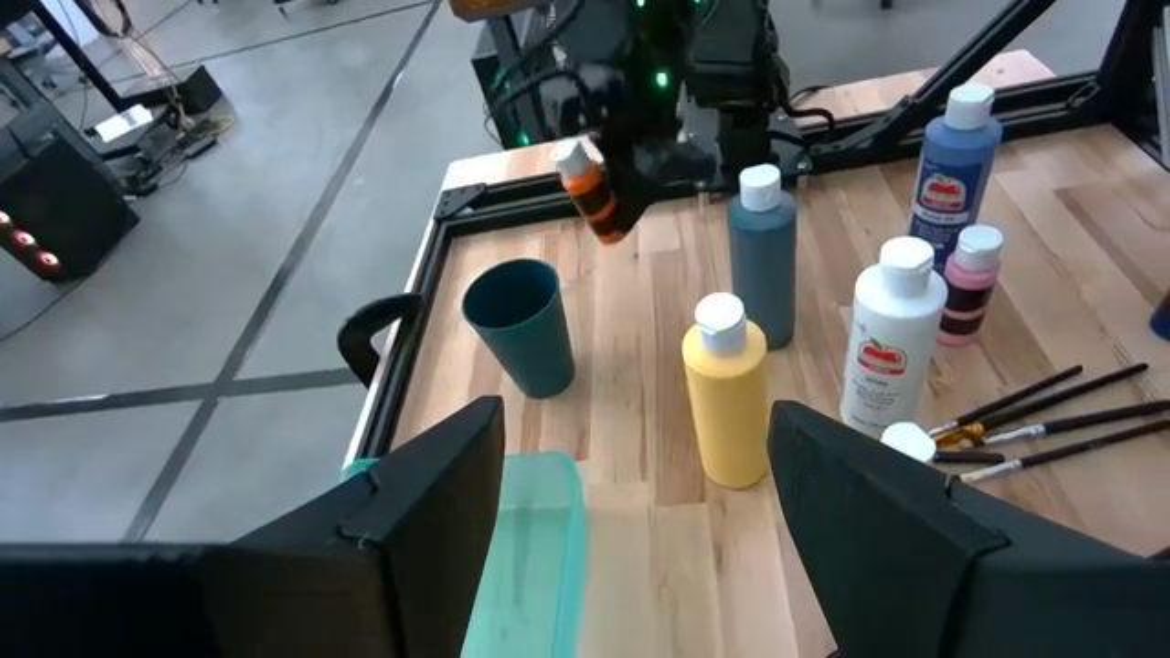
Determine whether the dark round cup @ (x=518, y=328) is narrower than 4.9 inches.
yep
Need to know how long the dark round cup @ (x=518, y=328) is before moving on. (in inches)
roughly 4.8 inches
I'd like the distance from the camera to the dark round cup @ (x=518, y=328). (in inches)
roughly 17.7 inches
